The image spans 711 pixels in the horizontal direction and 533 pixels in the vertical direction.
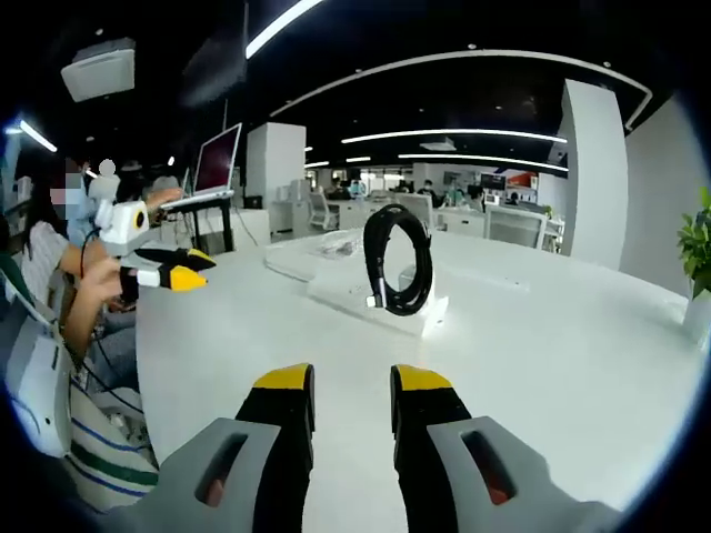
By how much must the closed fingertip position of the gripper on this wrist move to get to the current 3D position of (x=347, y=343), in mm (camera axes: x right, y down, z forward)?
(-19, 32, 128)

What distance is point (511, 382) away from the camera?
177mm

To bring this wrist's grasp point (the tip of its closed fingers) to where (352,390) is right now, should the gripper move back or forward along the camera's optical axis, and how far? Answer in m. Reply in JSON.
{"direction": "forward", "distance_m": 0.058}

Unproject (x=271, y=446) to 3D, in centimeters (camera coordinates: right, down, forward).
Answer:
(-2.3, 5.2, 4.9)

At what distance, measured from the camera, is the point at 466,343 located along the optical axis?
25.2 cm

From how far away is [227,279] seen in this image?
43.3cm

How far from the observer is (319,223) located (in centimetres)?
361.0

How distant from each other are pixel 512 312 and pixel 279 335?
1.169 feet

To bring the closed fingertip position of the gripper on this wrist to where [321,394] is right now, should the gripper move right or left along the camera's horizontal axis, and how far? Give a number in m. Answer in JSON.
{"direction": "left", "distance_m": 0.039}

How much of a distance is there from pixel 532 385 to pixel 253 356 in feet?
0.96

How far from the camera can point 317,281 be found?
0.38 meters

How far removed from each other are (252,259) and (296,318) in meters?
0.34

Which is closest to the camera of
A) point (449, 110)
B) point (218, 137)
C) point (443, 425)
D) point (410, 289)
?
point (443, 425)

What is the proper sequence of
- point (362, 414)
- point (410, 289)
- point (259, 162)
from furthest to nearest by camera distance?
point (259, 162) > point (410, 289) > point (362, 414)

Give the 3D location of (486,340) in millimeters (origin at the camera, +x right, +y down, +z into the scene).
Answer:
(168, 94, 255)

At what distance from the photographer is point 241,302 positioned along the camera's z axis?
0.34m

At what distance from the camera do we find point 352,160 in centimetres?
518.7

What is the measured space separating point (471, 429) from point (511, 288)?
478mm

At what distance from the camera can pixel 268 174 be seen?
4277 mm

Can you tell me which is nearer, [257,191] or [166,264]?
[166,264]

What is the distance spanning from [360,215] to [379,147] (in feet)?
9.31

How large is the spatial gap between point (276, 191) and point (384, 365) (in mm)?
4750

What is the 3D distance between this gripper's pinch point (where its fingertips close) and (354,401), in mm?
74

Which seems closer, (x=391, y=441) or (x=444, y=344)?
(x=391, y=441)

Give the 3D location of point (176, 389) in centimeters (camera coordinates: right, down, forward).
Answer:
(-16.6, 11.5, 15.0)

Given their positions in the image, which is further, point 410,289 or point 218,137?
point 218,137

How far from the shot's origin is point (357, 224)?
3117 mm
